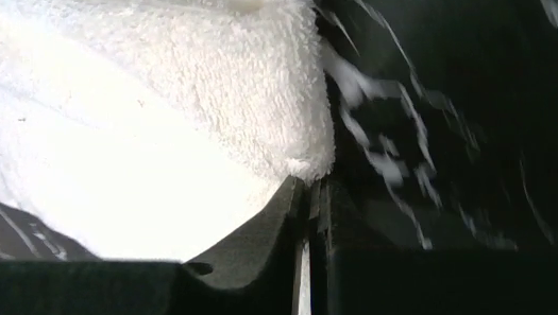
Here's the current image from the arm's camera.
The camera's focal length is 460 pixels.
Tell me which of point (x=2, y=92) and point (x=224, y=244) sits nearer to the lens.
=> Point (x=224, y=244)
Which is the more faraway one, point (x=52, y=151) or point (x=470, y=9)?
=> Point (x=52, y=151)
which is nearer, point (x=546, y=90) or point (x=56, y=141)
=> Point (x=546, y=90)
Less than 400mm from the camera: is that where point (x=136, y=224) is?
=> Yes
I need the actual distance from point (x=52, y=151) to point (x=224, y=244), not the on-screen one.
=> 165mm
What is the Euclidean distance between point (x=2, y=92) and point (x=56, y=141)?
=> 30mm
